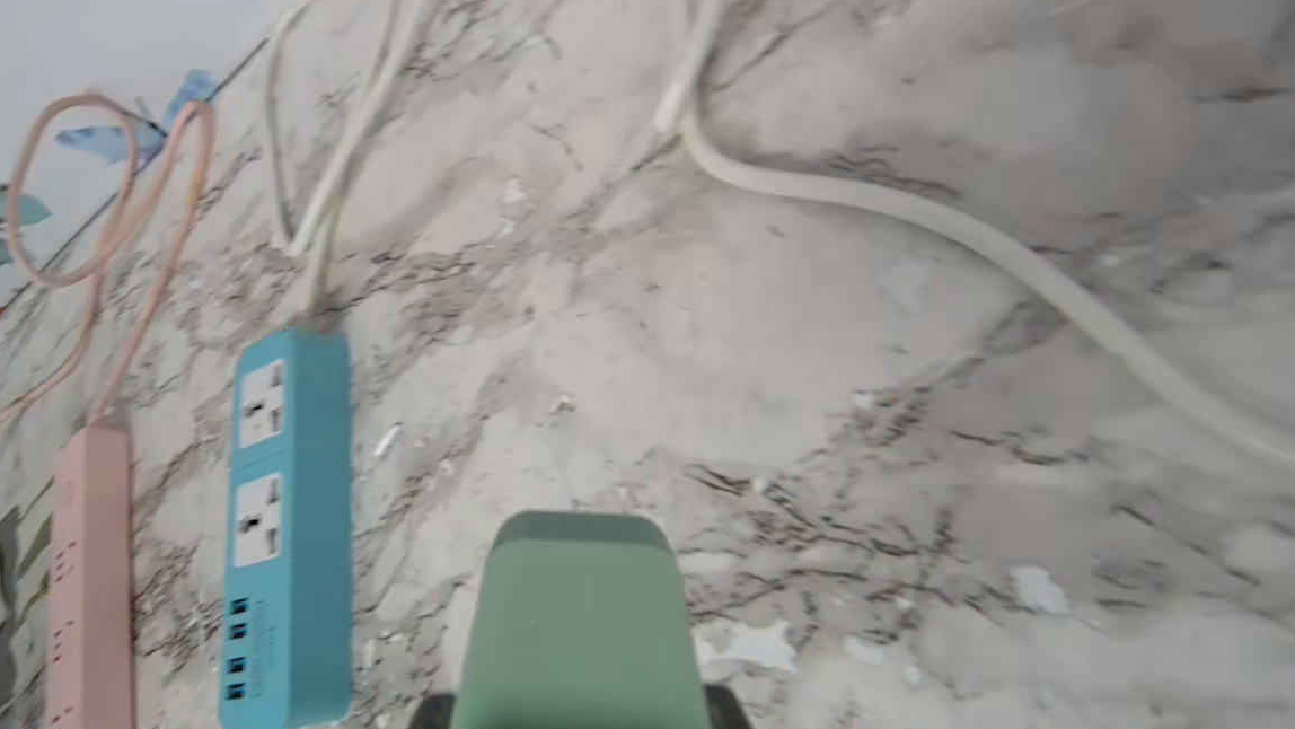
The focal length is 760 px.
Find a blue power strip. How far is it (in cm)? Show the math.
Position in the image: (290, 489)
Edges: (227, 531), (350, 531)
Span in the image = 350 − 227 = 123 px
Actual span ≈ 5.6 cm
Depth = focal length × actual span / span in the image = 760 × 5.6 / 123 = 34.6 cm
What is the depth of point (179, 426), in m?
0.45
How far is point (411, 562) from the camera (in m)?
0.31
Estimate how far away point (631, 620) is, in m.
0.08
